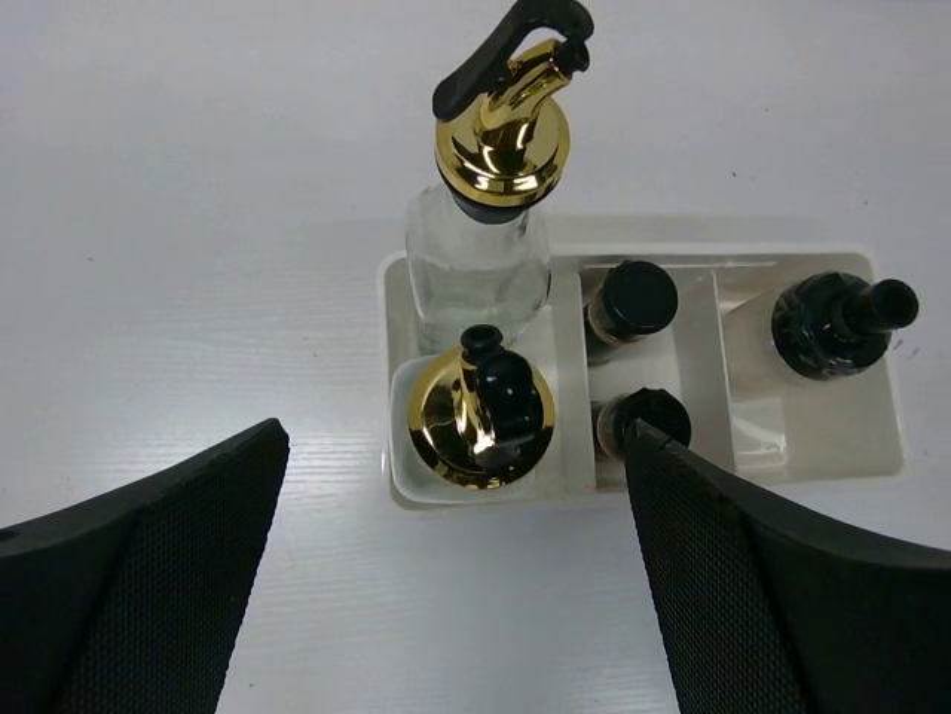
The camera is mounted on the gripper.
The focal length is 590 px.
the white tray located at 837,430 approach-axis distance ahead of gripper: 12 centimeters
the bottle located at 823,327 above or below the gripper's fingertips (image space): above
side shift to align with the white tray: 24 centimeters right
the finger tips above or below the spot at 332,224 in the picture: below
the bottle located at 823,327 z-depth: 31 centimeters
